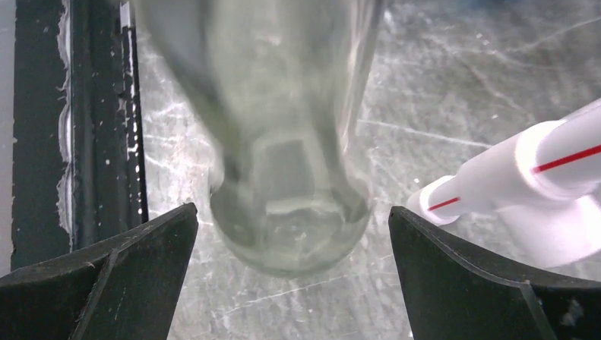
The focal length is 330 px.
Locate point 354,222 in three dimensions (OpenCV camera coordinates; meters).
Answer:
(0.049, 0.048, 0.300)

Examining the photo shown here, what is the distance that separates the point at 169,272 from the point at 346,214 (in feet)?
0.667

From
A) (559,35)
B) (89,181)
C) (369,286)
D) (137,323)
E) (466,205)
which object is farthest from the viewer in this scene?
(559,35)

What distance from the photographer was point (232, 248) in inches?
11.55

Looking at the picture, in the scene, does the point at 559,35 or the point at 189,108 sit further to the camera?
the point at 559,35

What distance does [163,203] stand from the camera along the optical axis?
11.95 inches

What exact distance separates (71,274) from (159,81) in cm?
30.0

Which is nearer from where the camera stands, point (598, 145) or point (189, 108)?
point (598, 145)

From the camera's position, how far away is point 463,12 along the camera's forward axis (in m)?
0.359

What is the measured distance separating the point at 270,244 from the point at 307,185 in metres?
0.064

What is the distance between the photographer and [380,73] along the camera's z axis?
0.338m

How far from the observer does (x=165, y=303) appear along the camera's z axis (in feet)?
0.388

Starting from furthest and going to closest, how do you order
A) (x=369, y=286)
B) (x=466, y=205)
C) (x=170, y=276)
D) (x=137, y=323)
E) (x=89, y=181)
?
1. (x=89, y=181)
2. (x=369, y=286)
3. (x=466, y=205)
4. (x=170, y=276)
5. (x=137, y=323)

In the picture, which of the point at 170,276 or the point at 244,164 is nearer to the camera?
the point at 170,276

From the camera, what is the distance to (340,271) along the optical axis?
288 millimetres

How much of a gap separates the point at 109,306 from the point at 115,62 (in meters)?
0.327

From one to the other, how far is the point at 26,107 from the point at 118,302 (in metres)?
0.335

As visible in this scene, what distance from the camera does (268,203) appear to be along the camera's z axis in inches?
11.97

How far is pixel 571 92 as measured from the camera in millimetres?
334

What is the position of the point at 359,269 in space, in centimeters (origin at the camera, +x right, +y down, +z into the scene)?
(5.2, 8.7, 28.9)

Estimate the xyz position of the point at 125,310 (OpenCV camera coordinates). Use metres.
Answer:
(-0.049, 0.040, 0.093)

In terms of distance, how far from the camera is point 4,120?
1.051 ft

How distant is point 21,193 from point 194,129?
0.545 ft
